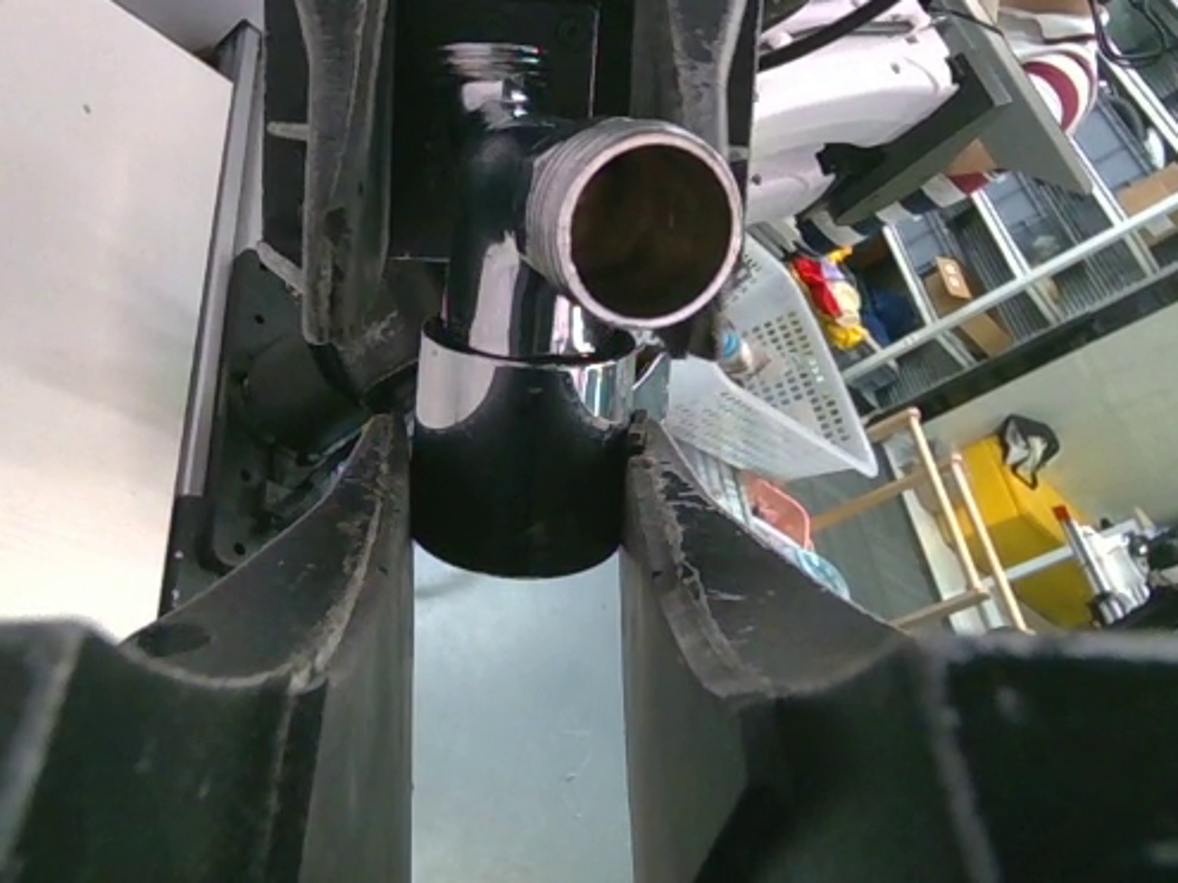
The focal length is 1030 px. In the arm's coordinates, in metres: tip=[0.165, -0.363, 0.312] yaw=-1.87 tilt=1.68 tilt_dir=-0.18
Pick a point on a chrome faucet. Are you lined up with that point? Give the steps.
Chrome faucet: pixel (529, 324)
Going straight down, the gripper lands: left of the image
Error right in the image ≈ -0.023 m, after correcting for the viewing angle (in raw pixels, the point is right of the landing spot)
Error up in the image ≈ -0.012 m
Image right, in the arm's axes = (cos(yaw), sin(yaw)) = (cos(-1.87), sin(-1.87)) = (-0.295, -0.956)
Image up, in the arm's axes = (-sin(yaw), cos(yaw)) = (0.956, -0.295)
Move = error right × image right + error up × image up = -0.023 × (-0.295, -0.956) + (-0.012) × (0.956, -0.295) = (-0.005, 0.026) m
New position = tip + move = (0.165, -0.363) + (-0.005, 0.026) = (0.160, -0.337) m
Distance to move = √((-0.005)² + 0.026²) = 0.026 m
Lined up (within 0.02 m)? 0.026 ≥ 0.02, so no
